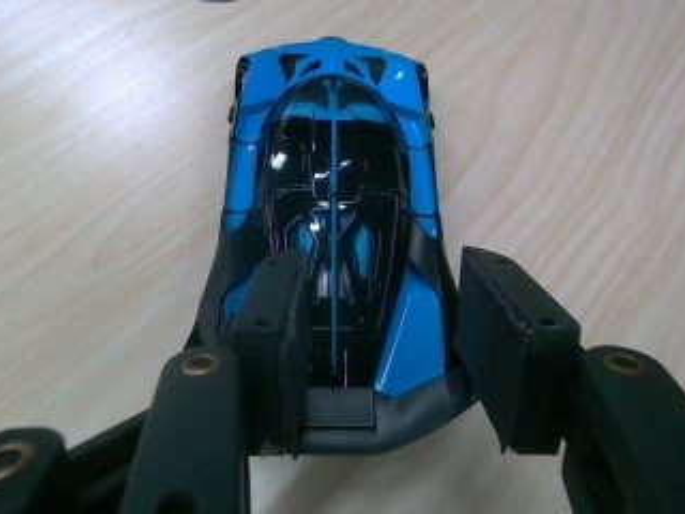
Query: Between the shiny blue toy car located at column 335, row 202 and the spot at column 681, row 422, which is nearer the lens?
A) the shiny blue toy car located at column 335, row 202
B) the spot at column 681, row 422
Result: B
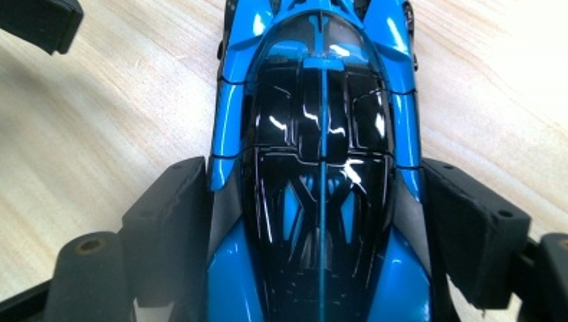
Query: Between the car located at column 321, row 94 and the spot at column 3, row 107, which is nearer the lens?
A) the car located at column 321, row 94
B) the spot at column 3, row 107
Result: A
